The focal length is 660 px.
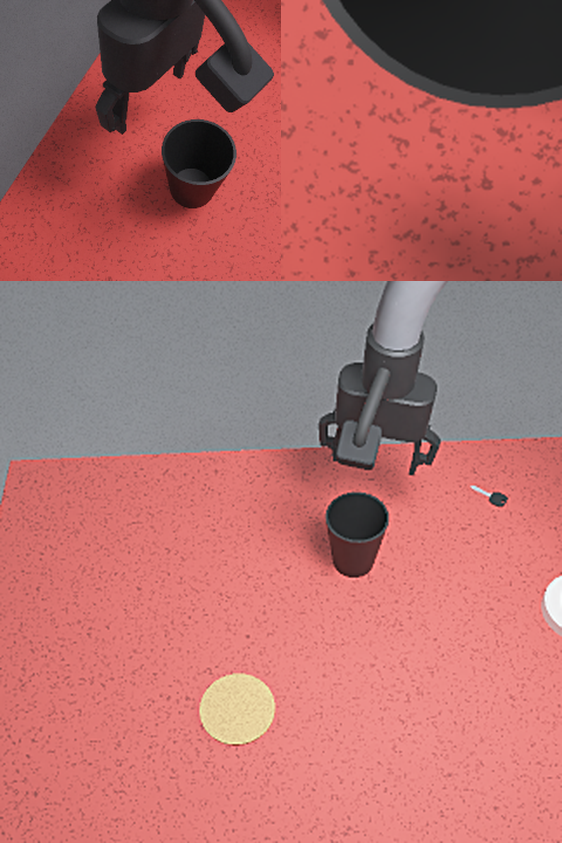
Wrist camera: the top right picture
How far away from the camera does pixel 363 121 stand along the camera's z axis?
246 millimetres

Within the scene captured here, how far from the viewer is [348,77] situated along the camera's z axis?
240mm

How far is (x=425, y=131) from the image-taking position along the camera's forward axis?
0.802ft

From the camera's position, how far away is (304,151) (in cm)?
25.4

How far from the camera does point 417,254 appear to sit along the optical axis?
26.7cm
